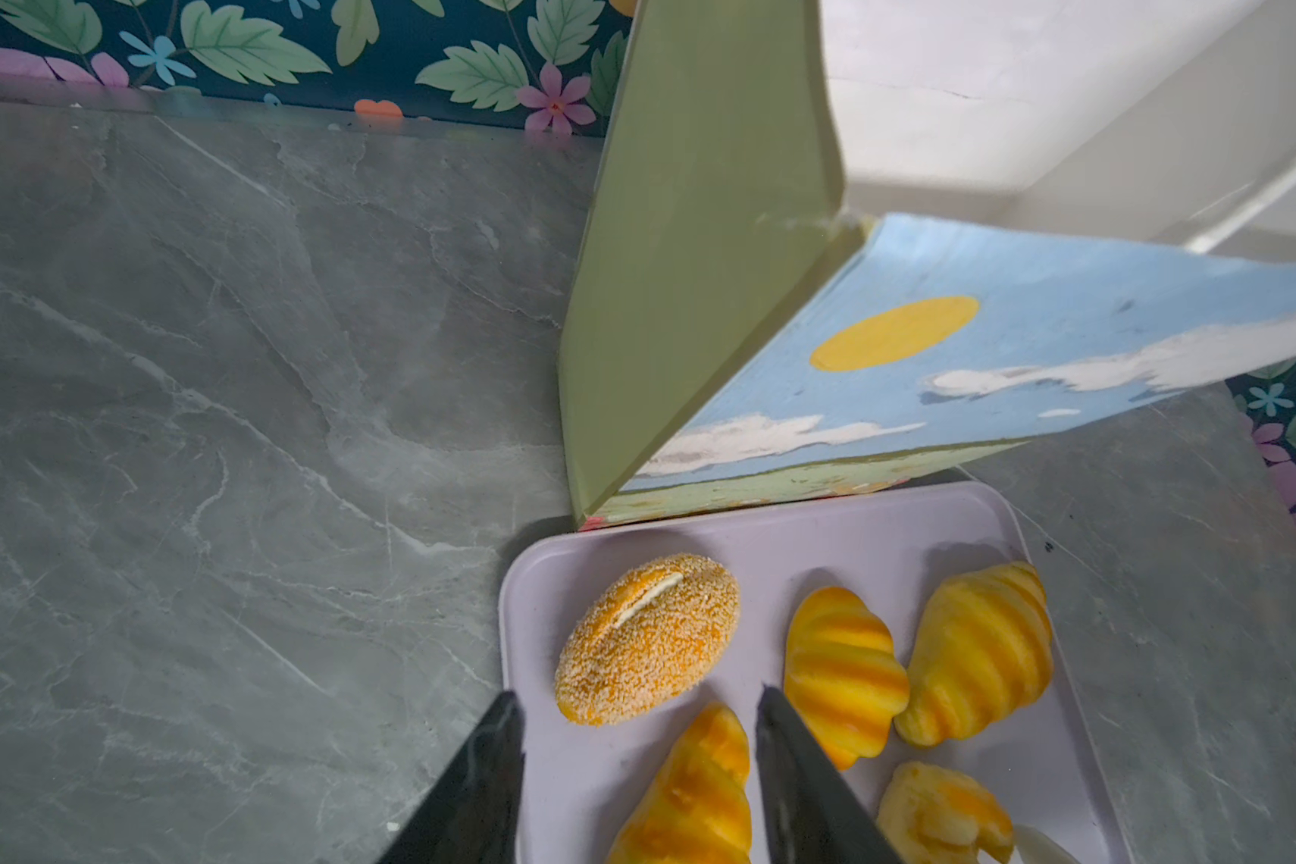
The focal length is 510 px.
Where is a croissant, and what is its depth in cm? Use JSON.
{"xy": [847, 686], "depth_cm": 28.0}
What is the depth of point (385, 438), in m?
0.298
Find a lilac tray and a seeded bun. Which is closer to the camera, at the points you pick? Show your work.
Lilac tray: pixel (882, 544), depth ≈ 36.2 cm
Seeded bun: pixel (650, 639), depth ≈ 25.1 cm
Depths: 25.1 < 36.2
Closer to the camera: seeded bun
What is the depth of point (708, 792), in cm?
25.3
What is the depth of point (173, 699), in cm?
23.8
